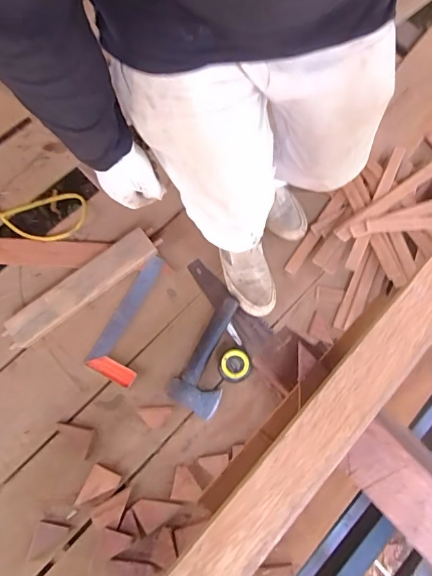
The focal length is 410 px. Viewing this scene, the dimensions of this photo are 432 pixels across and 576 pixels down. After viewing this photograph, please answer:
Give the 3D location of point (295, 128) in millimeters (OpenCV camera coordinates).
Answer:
(127, -253, 627)

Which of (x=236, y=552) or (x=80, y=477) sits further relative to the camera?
(x=80, y=477)

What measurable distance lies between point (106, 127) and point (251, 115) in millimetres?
177

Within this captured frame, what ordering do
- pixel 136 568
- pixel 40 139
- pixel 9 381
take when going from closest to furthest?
pixel 136 568
pixel 9 381
pixel 40 139

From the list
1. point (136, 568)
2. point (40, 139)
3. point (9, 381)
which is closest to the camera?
point (136, 568)

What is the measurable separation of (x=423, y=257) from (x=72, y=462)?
3.005 feet

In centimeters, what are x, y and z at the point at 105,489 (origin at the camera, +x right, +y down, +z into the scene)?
(-22.7, 42.3, 94.4)

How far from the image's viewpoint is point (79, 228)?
1.099 meters

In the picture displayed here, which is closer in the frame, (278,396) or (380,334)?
(380,334)

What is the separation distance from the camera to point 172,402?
984 mm

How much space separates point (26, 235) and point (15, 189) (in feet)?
0.521

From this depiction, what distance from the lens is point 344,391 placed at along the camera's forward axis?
450 mm

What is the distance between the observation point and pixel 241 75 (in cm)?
47.2

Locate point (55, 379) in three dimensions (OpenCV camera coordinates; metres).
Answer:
(-0.362, 0.205, 1.018)

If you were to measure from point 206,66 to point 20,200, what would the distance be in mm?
876

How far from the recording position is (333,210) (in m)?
1.073

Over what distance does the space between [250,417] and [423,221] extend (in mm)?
633

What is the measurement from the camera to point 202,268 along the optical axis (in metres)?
1.067

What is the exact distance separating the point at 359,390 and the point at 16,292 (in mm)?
917

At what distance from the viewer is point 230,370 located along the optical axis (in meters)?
0.953

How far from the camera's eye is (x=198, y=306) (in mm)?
1037

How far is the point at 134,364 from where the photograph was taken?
1.013m

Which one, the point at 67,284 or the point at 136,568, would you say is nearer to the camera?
the point at 136,568
